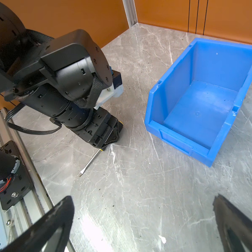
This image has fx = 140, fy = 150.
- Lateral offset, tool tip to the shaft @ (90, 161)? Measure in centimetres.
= left 12.8
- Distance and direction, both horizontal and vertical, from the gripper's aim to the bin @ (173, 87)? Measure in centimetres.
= right 7.5, up 0.4
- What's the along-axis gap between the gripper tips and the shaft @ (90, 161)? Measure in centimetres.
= 21.1
